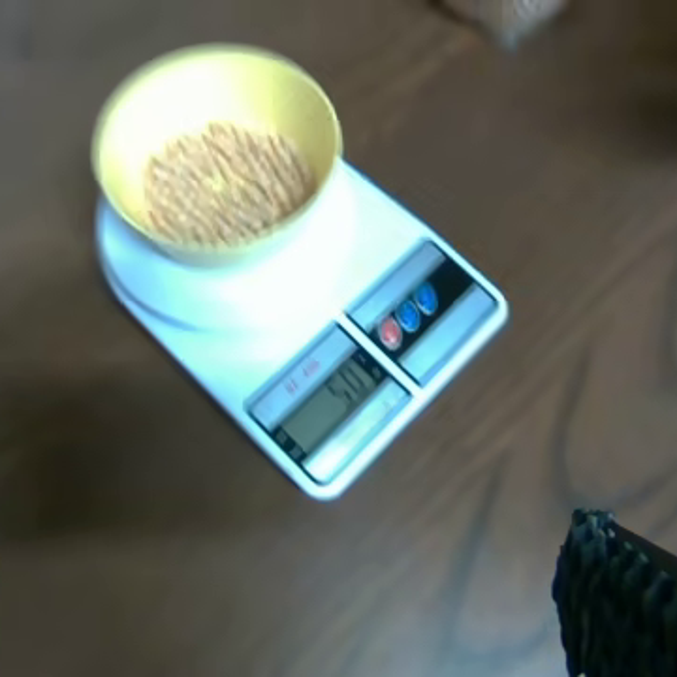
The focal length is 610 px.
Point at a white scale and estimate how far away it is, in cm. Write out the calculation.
Position in the image: (324, 331)
Opposite edges: (194, 375), (375, 188)
Size in the image = sqrt((375 - 194)**2 + (375 - 188)**2) = 260 px
Real size ~ 14.9 cm
Distance from the camera = focal length * real size / size in the image = 610 * 14.9 / 260 = 35.0 cm
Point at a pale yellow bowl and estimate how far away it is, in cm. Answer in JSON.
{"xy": [211, 83], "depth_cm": 32.9}
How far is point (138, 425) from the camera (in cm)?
32.6
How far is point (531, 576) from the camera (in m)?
0.290
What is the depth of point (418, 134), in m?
0.398
